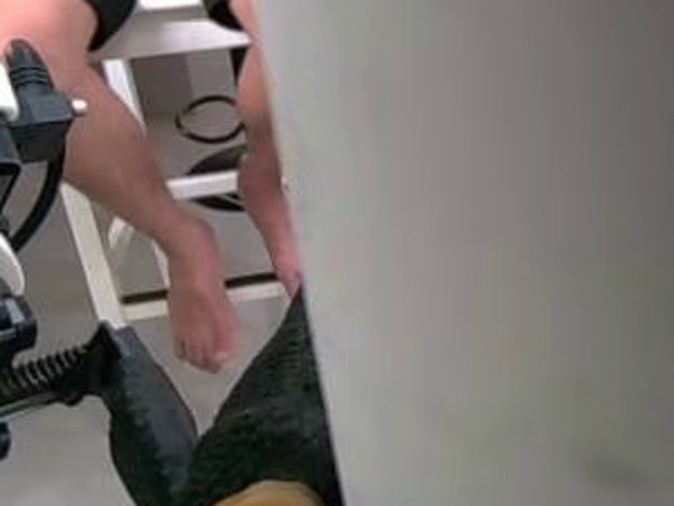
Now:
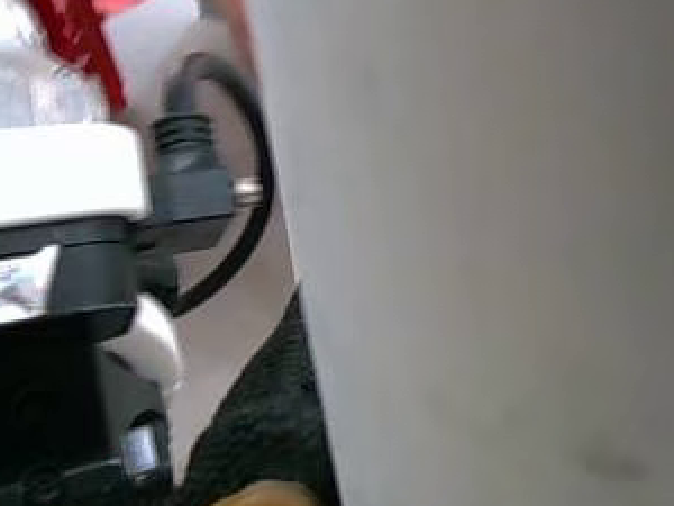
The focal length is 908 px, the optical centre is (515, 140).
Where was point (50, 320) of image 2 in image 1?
out of view
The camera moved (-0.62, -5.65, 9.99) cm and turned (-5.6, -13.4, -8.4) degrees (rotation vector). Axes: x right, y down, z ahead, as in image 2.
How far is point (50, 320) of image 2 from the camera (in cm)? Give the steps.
In image 1: out of view, so can't triangulate
Estimated depth ≈ 13.1 cm
